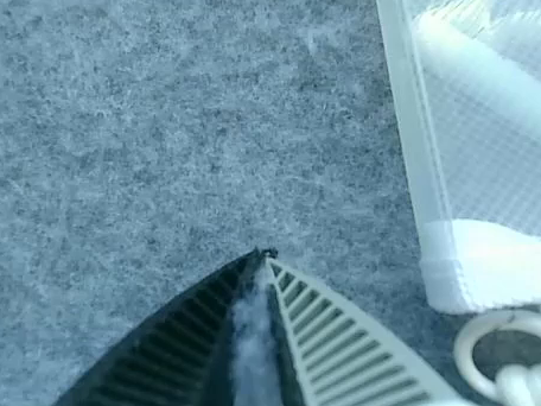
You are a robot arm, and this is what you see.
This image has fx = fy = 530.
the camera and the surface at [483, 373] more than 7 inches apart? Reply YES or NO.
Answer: NO
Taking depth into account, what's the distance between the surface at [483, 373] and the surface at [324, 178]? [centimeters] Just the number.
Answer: 6.0
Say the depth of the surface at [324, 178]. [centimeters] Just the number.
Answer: 13.5
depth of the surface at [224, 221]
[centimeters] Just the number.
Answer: 13.6
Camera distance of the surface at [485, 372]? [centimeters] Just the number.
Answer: 12.9
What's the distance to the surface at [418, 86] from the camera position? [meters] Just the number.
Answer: 0.135
